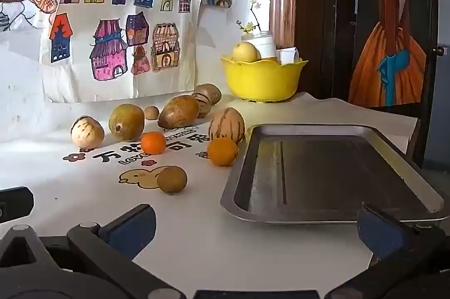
[request] Give your best guess for how wide the orange at pixel (221, 150) is. Give it in cm.
[reply] 3.5 centimeters
[request] Please compute the straight-line distance between the striped melon-like fruit at pixel (228, 124) and the yellow bowl at pixel (265, 81). Give it in cm.
[reply] 29.0 centimeters
[request] Is the yellow bowl at pixel (265, 81) or is the orange at pixel (221, 150) the farther one from the camera?
[reply] The yellow bowl
